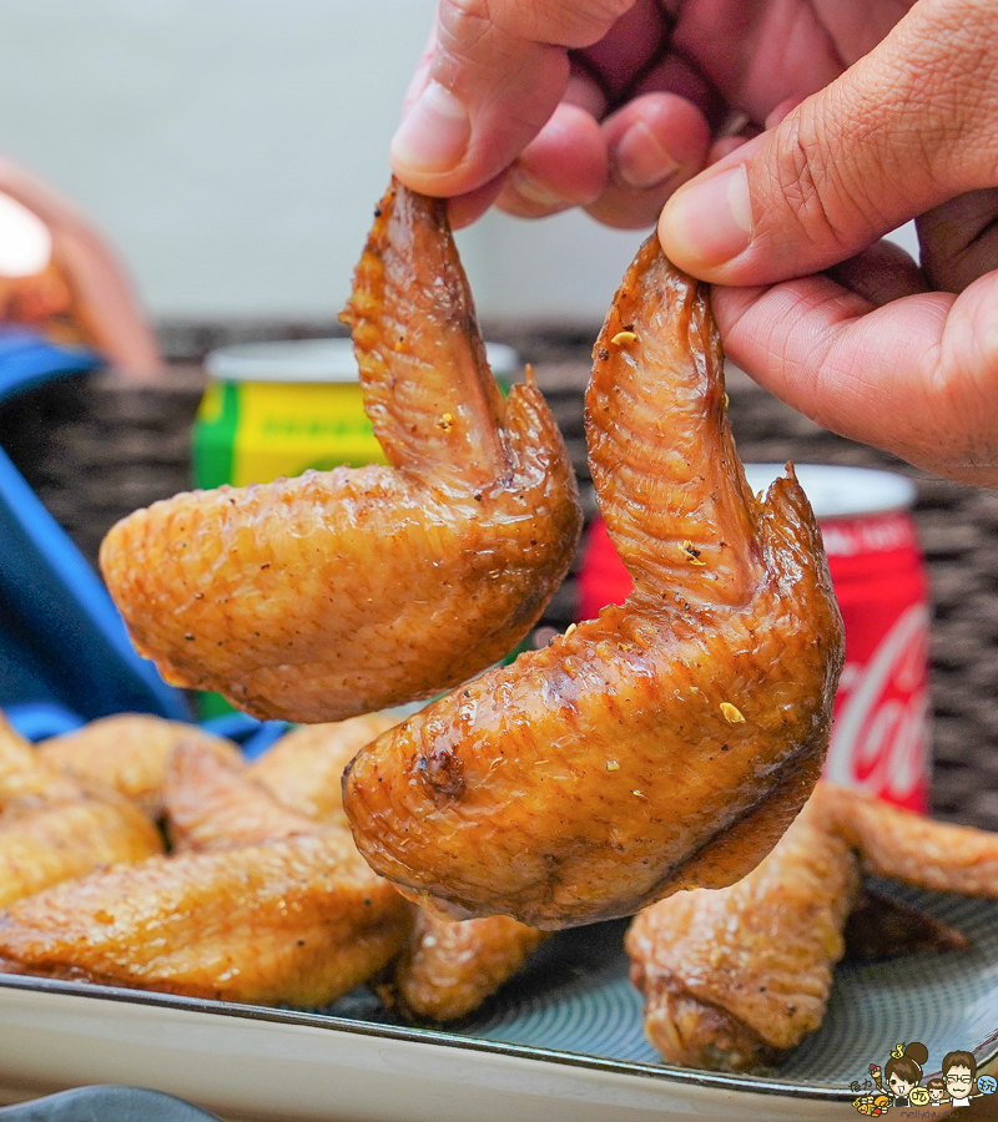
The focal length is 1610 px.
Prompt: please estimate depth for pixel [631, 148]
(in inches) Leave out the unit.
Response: 9.9

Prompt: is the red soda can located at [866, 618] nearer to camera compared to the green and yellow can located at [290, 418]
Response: yes

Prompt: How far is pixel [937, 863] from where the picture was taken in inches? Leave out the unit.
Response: 8.8

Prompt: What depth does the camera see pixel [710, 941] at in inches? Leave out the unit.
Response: 8.5

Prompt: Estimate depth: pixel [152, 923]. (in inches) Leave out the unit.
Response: 8.2

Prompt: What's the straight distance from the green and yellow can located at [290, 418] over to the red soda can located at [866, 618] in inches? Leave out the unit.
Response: 5.0

